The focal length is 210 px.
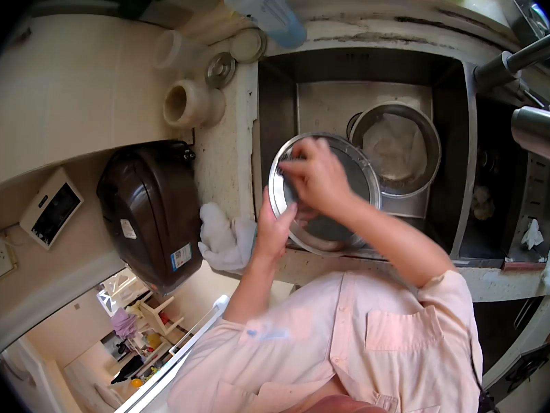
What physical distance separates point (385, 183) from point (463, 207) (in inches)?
9.05

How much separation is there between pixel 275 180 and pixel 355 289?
0.220m

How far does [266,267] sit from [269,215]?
8.5 centimetres

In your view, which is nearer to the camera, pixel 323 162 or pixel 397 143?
pixel 323 162

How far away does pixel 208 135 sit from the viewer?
459mm

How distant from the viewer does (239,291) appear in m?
0.348

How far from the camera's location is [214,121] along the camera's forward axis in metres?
0.423

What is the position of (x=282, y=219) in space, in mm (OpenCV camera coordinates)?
(11, 20, 320)

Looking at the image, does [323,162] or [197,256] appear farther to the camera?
[197,256]

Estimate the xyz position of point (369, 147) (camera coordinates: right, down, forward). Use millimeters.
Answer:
(239, -152, 486)

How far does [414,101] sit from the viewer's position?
0.487 m

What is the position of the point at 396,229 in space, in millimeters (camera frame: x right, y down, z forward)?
(171, 32, 261)

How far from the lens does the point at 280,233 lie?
313mm

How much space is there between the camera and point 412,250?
0.815 feet

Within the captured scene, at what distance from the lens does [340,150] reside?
1.295 feet

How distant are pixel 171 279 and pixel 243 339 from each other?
9.83 inches

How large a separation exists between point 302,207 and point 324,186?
65 mm

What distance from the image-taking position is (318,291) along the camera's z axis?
1.071 ft

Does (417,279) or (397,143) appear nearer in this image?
(417,279)

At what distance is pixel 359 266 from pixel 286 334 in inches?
8.58

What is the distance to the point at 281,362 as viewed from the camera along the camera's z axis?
7.79 inches
